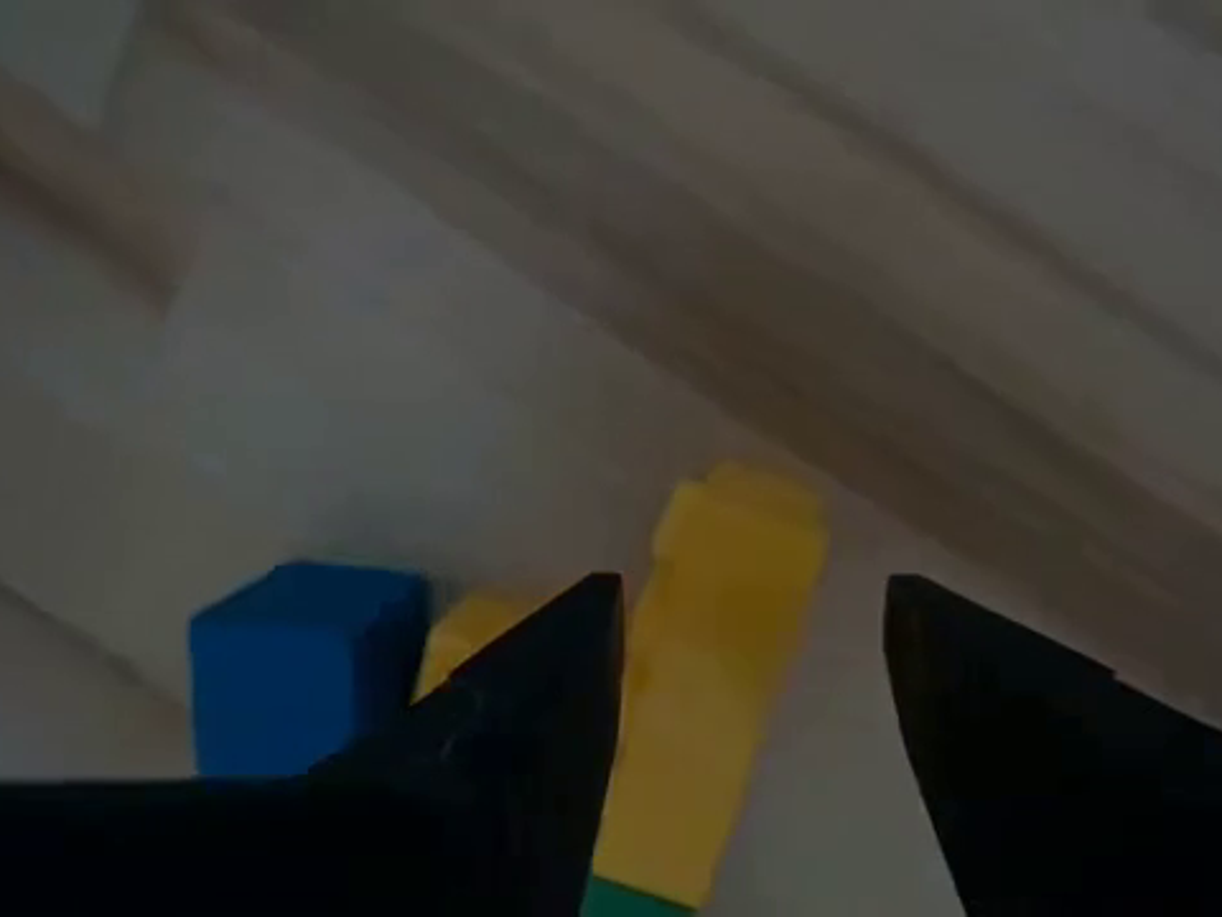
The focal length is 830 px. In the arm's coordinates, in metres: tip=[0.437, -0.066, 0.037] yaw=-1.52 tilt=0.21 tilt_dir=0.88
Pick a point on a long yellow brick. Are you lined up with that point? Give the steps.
Long yellow brick: at (719, 650)
Going straight down, the gripper lands at: (767, 577)
Gap right in the image: about -0.007 m
Gap up in the image: about -0.012 m
Image right, in the arm's axes = (cos(yaw), sin(yaw)) = (cos(-1.52), sin(-1.52)) = (0.051, -0.999)
Image up, in the arm's axes = (-sin(yaw), cos(yaw)) = (0.999, 0.051)
Move = gap right * image right + gap up * image up = -0.007 * (0.051, -0.999) + (-0.012) * (0.999, 0.051) = (-0.012, 0.006) m
Target = tip + move = (0.437, -0.066) + (-0.012, 0.006) = (0.425, -0.060) m
Length of the move = sqrt((-0.012)^2 + 0.006^2) = 0.013 m
Lined up (within 0.02 m)? 0.013 < 0.02, so yes
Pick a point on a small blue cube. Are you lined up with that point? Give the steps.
Small blue cube: at (309, 658)
Going straight down, the gripper lands at: (767, 577)
Gap right in the image: about -0.073 m
Gap up in the image: about -0.018 m
Image right, in the arm's axes = (cos(yaw), sin(yaw)) = (cos(-1.52), sin(-1.52)) = (0.051, -0.999)
Image up, in the arm's axes = (-sin(yaw), cos(yaw)) = (0.999, 0.051)
Move = gap right * image right + gap up * image up = -0.073 * (0.051, -0.999) + (-0.018) * (0.999, 0.051) = (-0.022, 0.072) m
Target = tip + move = (0.437, -0.066) + (-0.022, 0.072) = (0.415, 0.006) m
Length of the move = sqrt((-0.022)^2 + 0.072^2) = 0.075 m
Lined up (within 0.02 m)? 0.075 >= 0.02, so no
